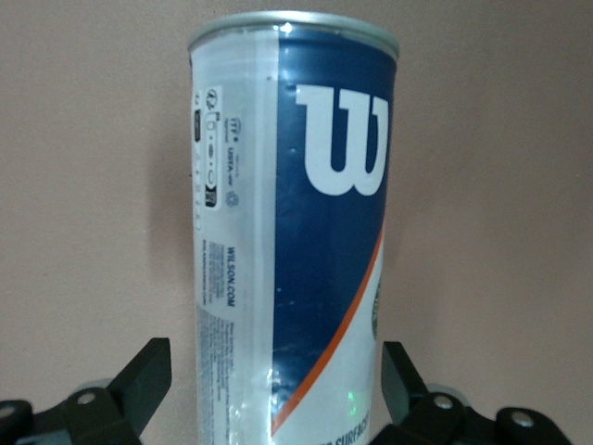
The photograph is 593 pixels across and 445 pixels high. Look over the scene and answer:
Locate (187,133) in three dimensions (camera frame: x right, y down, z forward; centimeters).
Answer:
(-5.3, -4.4, 17.0)

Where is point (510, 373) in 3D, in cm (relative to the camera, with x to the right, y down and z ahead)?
(11.9, 8.3, 20.2)

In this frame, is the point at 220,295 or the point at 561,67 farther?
the point at 561,67

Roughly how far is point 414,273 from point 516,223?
59 millimetres

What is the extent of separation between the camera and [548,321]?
197 millimetres

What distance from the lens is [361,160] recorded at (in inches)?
4.26

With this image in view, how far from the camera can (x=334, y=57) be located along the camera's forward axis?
99mm

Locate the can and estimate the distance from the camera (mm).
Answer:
(292,232), 106 mm

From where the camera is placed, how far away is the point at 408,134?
17.5cm

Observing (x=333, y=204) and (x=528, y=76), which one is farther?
(x=528, y=76)

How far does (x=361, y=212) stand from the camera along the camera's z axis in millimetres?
112

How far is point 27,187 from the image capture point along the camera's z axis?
0.170 meters

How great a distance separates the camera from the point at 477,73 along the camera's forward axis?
0.171 meters

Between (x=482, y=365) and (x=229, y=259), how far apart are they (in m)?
0.167

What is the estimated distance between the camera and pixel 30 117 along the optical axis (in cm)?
16.5

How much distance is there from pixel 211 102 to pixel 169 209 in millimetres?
83

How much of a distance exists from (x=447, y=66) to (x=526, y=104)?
4.5 centimetres
